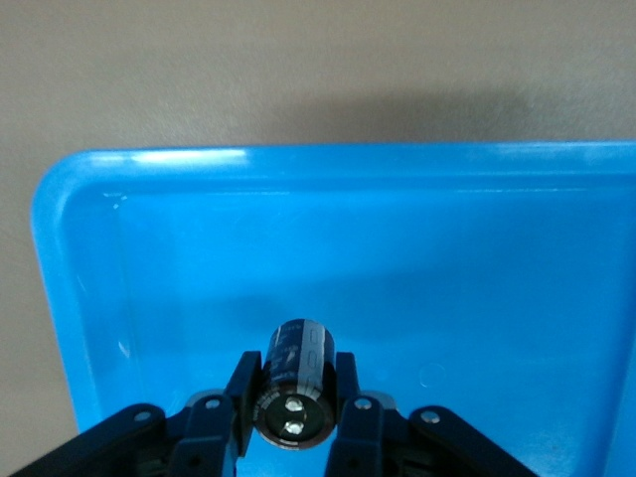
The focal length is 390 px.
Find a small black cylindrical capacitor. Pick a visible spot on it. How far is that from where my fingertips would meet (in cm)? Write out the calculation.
Where the fingertips would meet: pixel (297, 388), depth ~ 16.4 cm
Small black cylindrical capacitor: pixel (294, 411), depth ~ 13.4 cm
Ahead = object depth - fingertip depth = 13.4 - 16.4 = -3.0 cm
Right of the fingertips ~ 0.1 cm
Down from the fingertips ~ -0.3 cm
Straight-line distance = sqrt(ahead**2 + right**2 + down**2) = sqrt((-3.0)**2 + 0.1**2 + (-0.3)**2) = 3.0 cm
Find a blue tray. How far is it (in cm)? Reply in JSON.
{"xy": [469, 267], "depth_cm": 20.5}
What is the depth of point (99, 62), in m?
0.180
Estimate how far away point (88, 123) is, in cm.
18.7
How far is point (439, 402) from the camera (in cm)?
23.0
